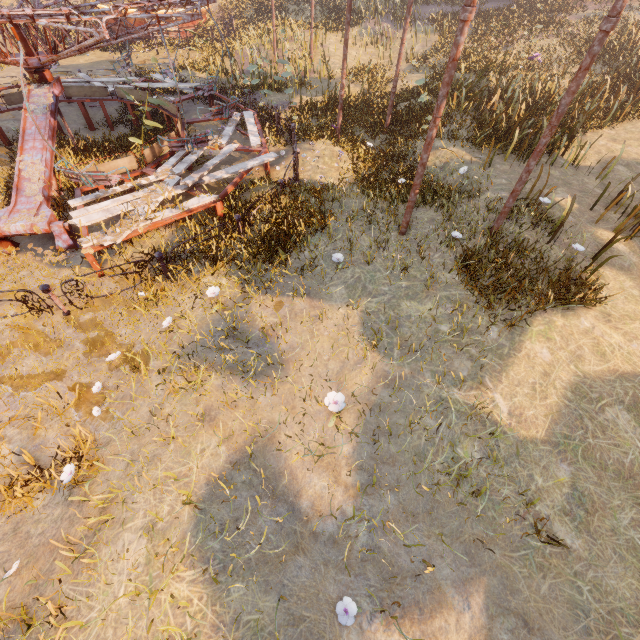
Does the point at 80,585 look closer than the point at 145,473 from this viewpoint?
Yes

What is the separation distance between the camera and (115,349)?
5980mm

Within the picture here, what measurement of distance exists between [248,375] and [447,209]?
6.41 meters

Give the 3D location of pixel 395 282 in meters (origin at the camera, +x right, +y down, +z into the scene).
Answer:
(1.56, -0.77, 6.60)

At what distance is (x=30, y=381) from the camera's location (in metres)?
5.37

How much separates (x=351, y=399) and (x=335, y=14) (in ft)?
100

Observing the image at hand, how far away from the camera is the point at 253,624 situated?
3584 mm

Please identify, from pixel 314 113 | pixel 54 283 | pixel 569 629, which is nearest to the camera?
pixel 569 629

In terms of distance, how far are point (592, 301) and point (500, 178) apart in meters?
5.13

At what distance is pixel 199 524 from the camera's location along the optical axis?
13.4 feet

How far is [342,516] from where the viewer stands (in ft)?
14.2

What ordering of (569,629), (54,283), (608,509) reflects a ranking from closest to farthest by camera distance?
(569,629) → (608,509) → (54,283)

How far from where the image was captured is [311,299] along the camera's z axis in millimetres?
6441

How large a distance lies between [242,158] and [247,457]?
11158mm

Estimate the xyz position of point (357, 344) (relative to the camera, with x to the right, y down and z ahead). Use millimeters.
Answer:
(627, 409, 5348)

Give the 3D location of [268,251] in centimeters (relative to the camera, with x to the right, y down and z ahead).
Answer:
(-116, -154, 721)

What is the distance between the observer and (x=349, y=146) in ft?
40.7

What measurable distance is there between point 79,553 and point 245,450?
2205 millimetres

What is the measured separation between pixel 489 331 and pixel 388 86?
18487mm

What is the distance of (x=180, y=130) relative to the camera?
400 inches

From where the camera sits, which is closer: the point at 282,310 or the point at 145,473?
the point at 145,473

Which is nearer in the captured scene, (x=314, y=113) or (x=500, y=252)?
(x=500, y=252)

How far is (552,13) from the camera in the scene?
63.8ft
